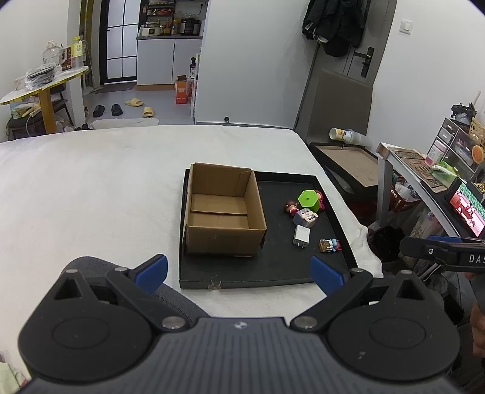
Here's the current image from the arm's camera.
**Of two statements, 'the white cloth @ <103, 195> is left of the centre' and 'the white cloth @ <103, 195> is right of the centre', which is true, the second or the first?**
the first

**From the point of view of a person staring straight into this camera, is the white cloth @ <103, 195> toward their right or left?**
right

